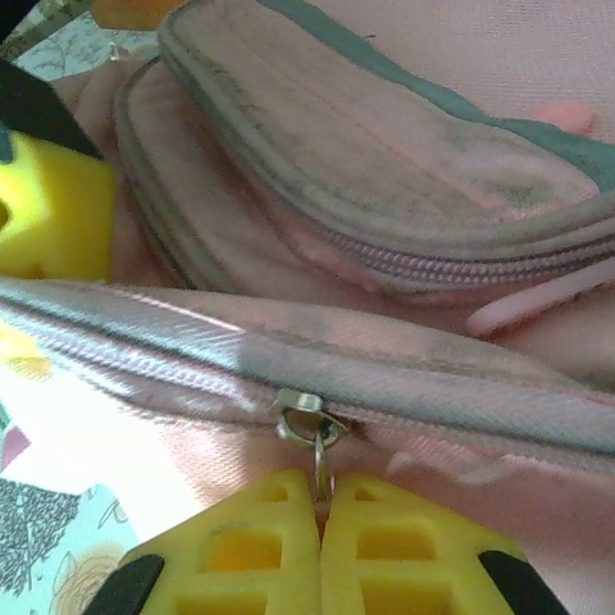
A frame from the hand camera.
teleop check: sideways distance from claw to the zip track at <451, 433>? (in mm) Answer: Roughly 20 mm to the right for the zip track at <451, 433>.
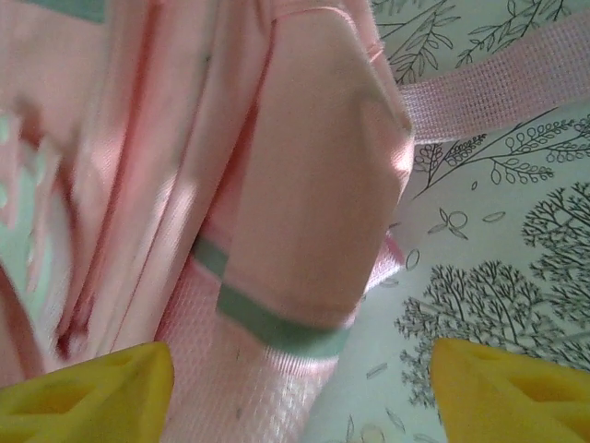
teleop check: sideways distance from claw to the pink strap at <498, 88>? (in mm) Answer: Roughly 65 mm to the right for the pink strap at <498, 88>.
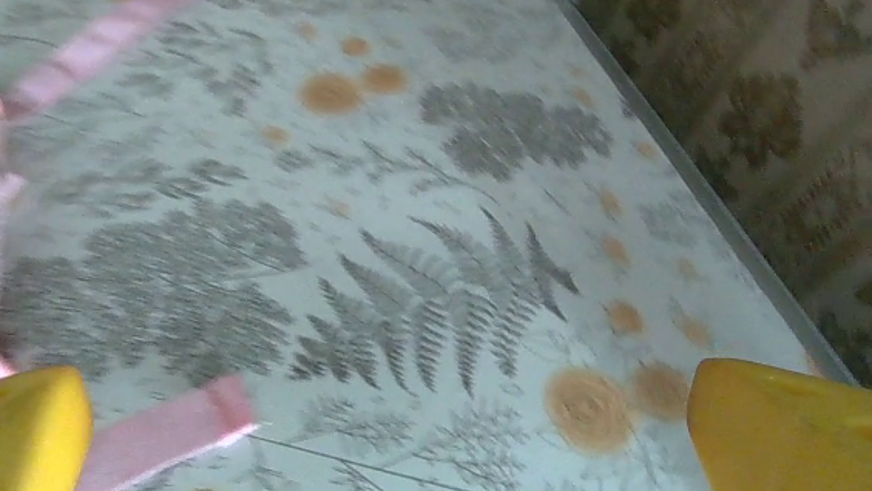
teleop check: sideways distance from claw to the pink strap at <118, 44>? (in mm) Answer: Roughly 173 mm to the left for the pink strap at <118, 44>.
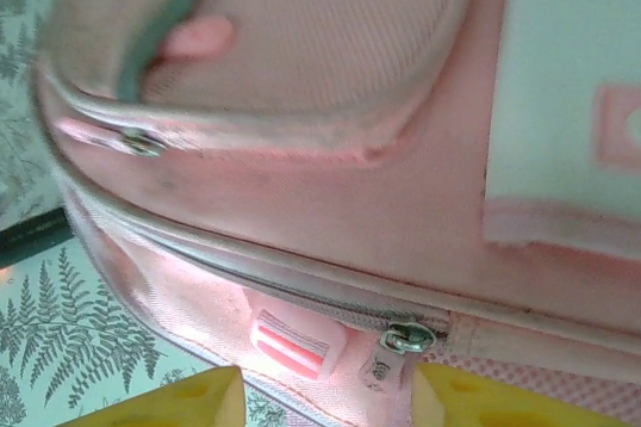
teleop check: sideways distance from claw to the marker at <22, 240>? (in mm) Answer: Roughly 207 mm to the left for the marker at <22, 240>.
